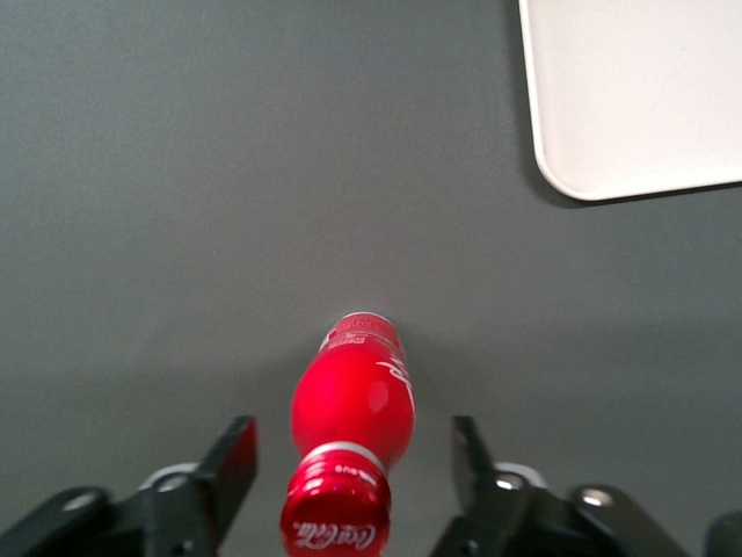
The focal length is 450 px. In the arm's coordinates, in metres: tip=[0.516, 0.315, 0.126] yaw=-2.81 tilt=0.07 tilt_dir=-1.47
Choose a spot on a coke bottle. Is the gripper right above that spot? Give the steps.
Coke bottle: at (351, 428)
Spot straight below the gripper: (348, 432)
Error right in the picture ~ 0.002 m
Error up in the picture ~ 0.006 m
Picture right, in the arm's axes = (cos(yaw), sin(yaw)) = (cos(-2.81), sin(-2.81)) = (-0.946, -0.326)
Picture up, in the arm's axes = (-sin(yaw), cos(yaw)) = (0.326, -0.946)
Move = error right * picture right + error up * picture up = 0.002 * (-0.946, -0.326) + 0.006 * (0.326, -0.946) = (0.000, -0.006) m
New position = tip + move = (0.516, 0.315) + (0.000, -0.006) = (0.516, 0.309) m
Length of the move = sqrt(0.000**2 + (-0.006)**2) = 0.006 m
Lined up (within 0.02 m)? 0.006 < 0.02, so yes
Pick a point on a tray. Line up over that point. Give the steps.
Tray: at (631, 93)
Spot straight below the gripper: (348, 432)
Error right in the picture ~ 0.172 m
Error up in the picture ~ 0.159 m
Picture right, in the arm's axes = (cos(yaw), sin(yaw)) = (cos(-2.81), sin(-2.81)) = (-0.946, -0.326)
Picture up, in the arm's axes = (-sin(yaw), cos(yaw)) = (0.326, -0.946)
Move = error right * picture right + error up * picture up = 0.172 * (-0.946, -0.326) + 0.159 * (0.326, -0.946) = (-0.111, -0.206) m
New position = tip + move = (0.516, 0.315) + (-0.111, -0.206) = (0.405, 0.109) m
Length of the move = sqrt((-0.111)**2 + (-0.206)**2) = 0.234 m
Lined up already (within 0.02 m)? 0.234 >= 0.02, so no
